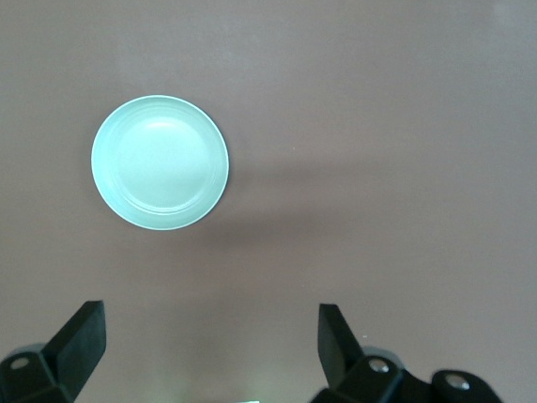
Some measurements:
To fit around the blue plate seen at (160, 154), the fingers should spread 8 in.
